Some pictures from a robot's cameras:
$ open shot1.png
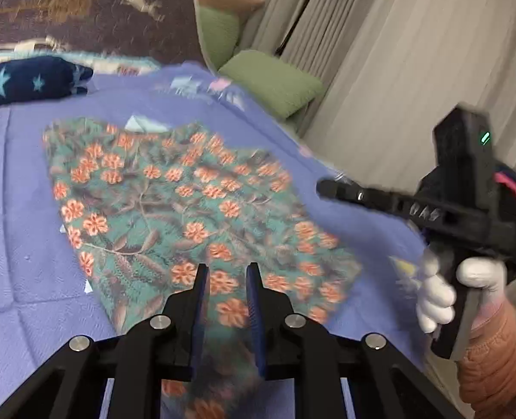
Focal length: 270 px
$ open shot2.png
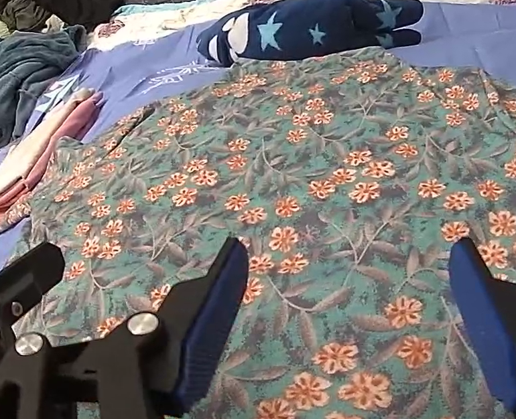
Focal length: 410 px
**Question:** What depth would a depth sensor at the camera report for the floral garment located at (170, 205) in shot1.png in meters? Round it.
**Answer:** ~0.21 m

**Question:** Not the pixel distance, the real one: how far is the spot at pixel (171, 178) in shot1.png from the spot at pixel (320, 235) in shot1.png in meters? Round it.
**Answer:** ~0.16 m

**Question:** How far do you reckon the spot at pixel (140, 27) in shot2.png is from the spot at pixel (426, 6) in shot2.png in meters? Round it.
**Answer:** ~0.75 m

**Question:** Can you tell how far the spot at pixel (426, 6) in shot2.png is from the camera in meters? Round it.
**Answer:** ~0.71 m

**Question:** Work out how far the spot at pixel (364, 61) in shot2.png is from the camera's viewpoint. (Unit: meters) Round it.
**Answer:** ~0.41 m

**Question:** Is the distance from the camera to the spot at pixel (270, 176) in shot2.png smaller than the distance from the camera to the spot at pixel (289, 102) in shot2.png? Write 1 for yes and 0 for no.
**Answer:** 1

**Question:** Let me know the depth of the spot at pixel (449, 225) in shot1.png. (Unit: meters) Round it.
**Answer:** ~0.15 m

